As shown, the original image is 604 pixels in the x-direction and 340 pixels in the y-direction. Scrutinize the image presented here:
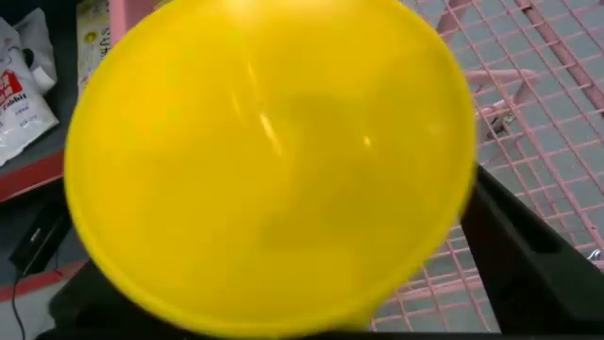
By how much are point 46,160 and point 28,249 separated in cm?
60.2

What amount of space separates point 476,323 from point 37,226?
1.228m

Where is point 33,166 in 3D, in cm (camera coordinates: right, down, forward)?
(-43.3, -0.7, 50.4)

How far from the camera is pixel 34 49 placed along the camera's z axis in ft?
1.742

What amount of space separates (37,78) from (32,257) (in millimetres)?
660

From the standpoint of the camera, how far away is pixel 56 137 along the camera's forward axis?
49.9cm

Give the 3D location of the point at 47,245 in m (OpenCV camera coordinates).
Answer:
(-0.747, 0.220, 0.918)

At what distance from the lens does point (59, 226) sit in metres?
0.932

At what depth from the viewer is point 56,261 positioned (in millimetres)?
923

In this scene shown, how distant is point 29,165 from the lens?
0.503 meters

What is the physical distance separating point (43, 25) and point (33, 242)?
65.8cm

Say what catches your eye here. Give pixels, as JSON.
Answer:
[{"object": "lid", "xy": [269, 161]}]

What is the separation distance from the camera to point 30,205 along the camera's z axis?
978 millimetres

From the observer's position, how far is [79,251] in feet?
3.000

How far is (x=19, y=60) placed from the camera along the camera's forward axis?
1.652ft
